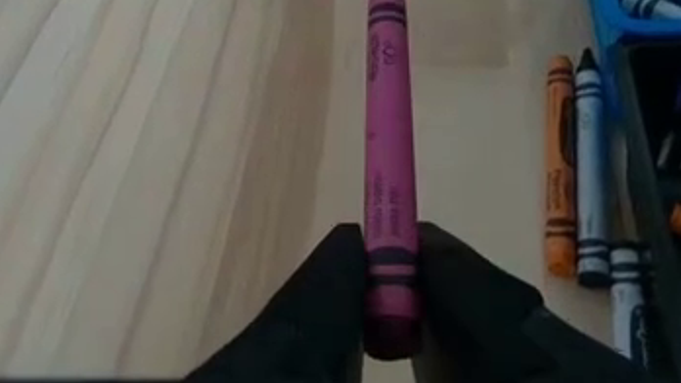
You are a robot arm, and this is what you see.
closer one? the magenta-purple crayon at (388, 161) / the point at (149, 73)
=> The magenta-purple crayon at (388, 161) sits closer.
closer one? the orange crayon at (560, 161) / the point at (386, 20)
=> The point at (386, 20) sits closer.
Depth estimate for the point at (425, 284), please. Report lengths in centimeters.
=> About 8.9 centimeters from the camera.
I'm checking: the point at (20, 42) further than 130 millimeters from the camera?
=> yes
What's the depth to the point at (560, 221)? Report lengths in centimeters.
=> Estimated at 18.9 centimeters.
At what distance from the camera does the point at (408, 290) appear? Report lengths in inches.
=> I'd estimate 3.6 inches.
